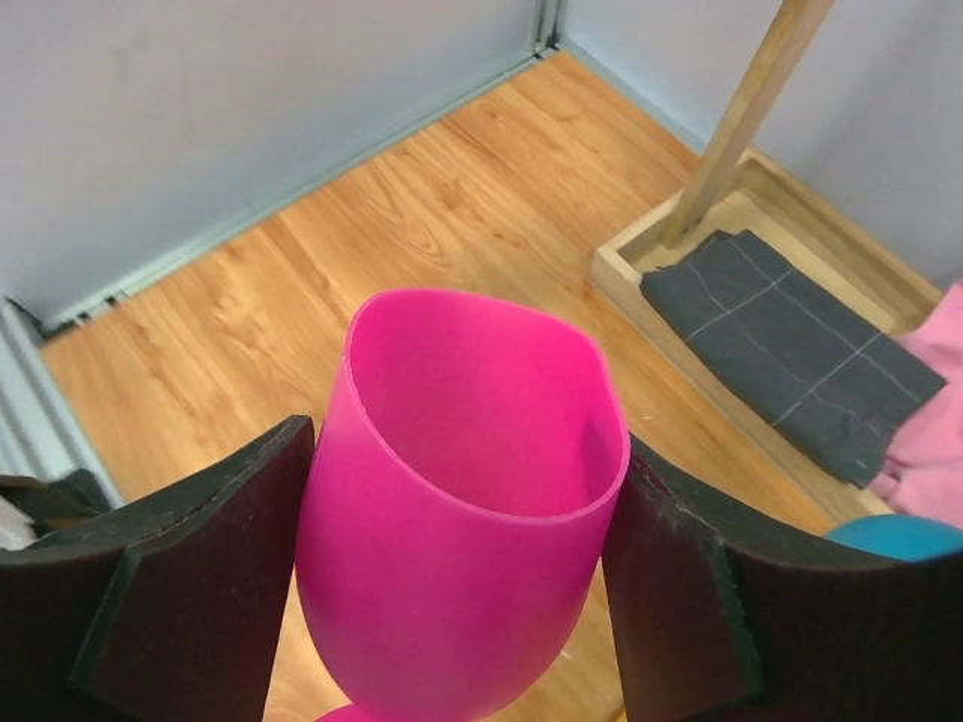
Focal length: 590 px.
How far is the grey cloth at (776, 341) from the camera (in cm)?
50.2
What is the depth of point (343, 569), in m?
0.112
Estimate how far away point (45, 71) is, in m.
0.458
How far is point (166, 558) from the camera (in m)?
0.077
